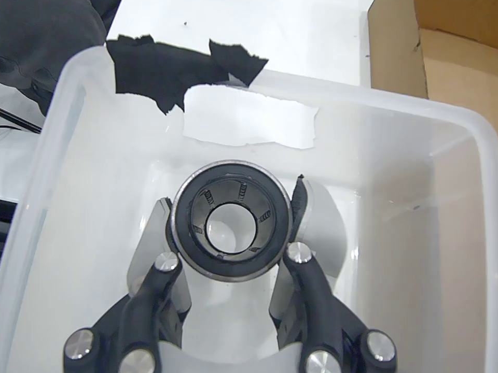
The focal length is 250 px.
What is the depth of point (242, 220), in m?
0.189
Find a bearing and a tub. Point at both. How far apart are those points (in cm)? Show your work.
Bearing: pixel (193, 245), depth ≈ 10.5 cm
Tub: pixel (489, 152), depth ≈ 10.5 cm
Offset in the image plane ≈ 14.0 cm
Depth offset = 10.5 − 10.5 = 0.0 cm
Total distance = √(offset in the image plane² + depth offset²) = √(14.0² + 0.0²) = 14.0 cm
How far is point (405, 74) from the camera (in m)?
0.169
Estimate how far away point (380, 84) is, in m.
0.204
